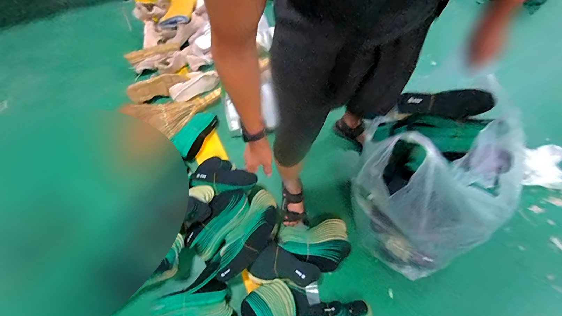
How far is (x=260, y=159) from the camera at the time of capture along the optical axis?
0.608m

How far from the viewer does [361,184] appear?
2.580 ft

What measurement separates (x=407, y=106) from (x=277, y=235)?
674 mm

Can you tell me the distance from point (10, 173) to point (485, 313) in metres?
2.600

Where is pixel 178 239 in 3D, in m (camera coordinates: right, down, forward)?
(-0.384, 0.306, 0.969)

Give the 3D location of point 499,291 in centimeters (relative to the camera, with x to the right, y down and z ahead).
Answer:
(94.9, 57.9, 112.4)

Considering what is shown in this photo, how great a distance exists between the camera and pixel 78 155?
187.3 cm

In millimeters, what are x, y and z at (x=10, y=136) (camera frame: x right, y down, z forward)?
(-1590, -128, 1518)

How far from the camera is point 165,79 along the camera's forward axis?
140.6cm

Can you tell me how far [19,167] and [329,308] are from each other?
1.958 m

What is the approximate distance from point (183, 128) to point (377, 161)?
3.199 feet

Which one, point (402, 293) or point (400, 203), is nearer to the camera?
point (400, 203)

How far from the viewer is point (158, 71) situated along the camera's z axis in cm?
141.7

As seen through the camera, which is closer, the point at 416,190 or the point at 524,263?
the point at 416,190

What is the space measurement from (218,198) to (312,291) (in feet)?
1.635

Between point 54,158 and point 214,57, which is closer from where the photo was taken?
point 214,57

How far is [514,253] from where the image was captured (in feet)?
3.937

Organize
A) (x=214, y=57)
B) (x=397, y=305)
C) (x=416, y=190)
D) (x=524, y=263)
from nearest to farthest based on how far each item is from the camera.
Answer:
(x=214, y=57), (x=416, y=190), (x=397, y=305), (x=524, y=263)

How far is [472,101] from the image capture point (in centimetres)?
82.6

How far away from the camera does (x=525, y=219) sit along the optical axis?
4.352 feet

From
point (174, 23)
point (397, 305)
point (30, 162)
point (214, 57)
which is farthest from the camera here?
point (30, 162)

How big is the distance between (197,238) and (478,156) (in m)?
0.950

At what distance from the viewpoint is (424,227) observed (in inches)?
28.04
